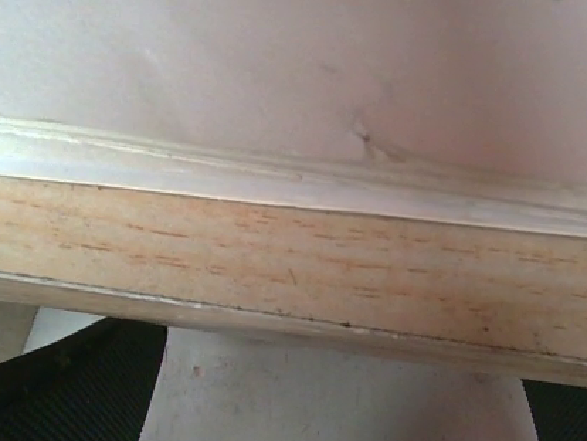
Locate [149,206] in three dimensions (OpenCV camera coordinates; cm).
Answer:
(-2.0, -0.2, 8.1)

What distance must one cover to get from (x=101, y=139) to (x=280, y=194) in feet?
0.089

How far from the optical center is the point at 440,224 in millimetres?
74

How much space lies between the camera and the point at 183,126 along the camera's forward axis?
0.268ft

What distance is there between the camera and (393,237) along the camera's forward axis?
7.5 centimetres

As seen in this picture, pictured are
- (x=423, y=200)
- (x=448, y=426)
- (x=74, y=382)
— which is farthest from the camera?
(x=448, y=426)

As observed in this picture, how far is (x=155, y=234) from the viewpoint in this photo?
8.0cm

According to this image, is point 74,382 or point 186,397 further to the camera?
point 186,397

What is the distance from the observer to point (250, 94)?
80 mm

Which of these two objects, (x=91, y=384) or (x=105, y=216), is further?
(x=91, y=384)

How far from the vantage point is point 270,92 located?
0.079m

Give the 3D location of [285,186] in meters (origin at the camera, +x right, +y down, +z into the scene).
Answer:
(-0.001, -0.005, 0.079)

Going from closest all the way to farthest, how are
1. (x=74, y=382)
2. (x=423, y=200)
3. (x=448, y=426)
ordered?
1. (x=423, y=200)
2. (x=74, y=382)
3. (x=448, y=426)

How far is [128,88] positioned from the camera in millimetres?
83

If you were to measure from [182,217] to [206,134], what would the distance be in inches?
0.48

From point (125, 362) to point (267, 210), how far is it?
66 millimetres

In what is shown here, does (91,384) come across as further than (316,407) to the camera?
No

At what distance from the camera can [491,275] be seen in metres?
0.072

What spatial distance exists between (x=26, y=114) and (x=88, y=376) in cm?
5.0

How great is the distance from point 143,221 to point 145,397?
73 millimetres

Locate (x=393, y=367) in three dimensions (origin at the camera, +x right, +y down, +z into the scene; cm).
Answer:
(3.4, 4.9, 18.4)

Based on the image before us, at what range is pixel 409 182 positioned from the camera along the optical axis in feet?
0.248

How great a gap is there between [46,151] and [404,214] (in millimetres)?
52
